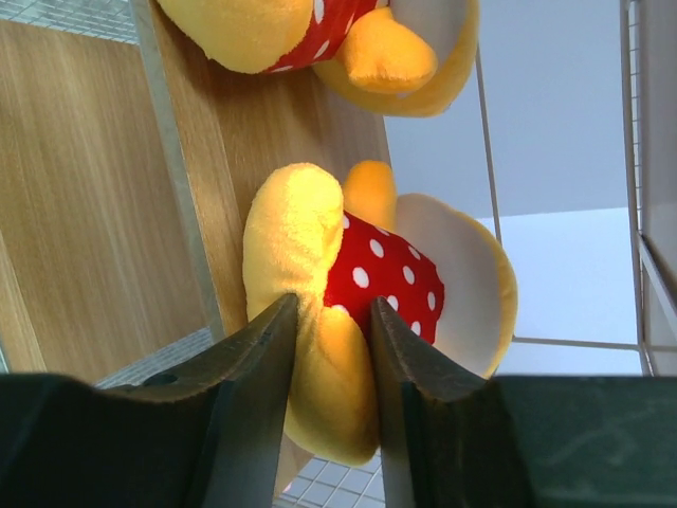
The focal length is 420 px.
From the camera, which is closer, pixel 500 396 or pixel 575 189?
pixel 500 396

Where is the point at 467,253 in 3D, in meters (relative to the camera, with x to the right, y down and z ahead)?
(0.056, 0.001, 0.192)

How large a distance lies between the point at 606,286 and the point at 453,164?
0.921 ft

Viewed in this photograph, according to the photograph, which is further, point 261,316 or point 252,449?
point 261,316

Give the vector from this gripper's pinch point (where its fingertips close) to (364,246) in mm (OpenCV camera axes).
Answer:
(12, -21, 10)

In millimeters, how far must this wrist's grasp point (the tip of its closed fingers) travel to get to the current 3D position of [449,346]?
67

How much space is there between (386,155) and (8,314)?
302 millimetres

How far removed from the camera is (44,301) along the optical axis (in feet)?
1.051

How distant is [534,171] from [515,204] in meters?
0.068

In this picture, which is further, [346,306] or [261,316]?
[346,306]

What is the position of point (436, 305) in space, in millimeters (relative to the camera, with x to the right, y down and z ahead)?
(40, 24, 184)

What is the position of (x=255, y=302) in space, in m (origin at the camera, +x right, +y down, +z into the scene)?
(-0.032, 0.018, 0.147)

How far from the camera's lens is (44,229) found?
322mm

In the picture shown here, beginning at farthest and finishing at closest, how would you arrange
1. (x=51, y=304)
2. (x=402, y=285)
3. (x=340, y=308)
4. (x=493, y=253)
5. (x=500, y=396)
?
(x=51, y=304), (x=493, y=253), (x=402, y=285), (x=340, y=308), (x=500, y=396)

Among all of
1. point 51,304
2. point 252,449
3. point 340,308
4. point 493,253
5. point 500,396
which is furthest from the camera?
point 51,304

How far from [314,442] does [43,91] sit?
1.168 ft

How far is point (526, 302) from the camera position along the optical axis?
0.590m

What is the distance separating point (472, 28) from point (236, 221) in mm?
139

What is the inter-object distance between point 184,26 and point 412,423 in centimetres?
14.4

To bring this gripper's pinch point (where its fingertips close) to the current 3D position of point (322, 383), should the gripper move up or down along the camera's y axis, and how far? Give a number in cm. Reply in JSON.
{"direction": "down", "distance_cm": 2.2}

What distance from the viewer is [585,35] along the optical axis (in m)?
0.472

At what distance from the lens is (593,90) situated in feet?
1.687

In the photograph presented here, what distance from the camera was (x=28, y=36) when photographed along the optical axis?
12.58 inches

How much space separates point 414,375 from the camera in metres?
0.078

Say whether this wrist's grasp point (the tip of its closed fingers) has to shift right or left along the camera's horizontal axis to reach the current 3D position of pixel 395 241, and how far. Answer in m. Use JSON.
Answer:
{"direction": "right", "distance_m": 0.026}

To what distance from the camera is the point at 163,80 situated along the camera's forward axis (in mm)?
153

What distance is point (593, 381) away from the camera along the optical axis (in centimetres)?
3.4
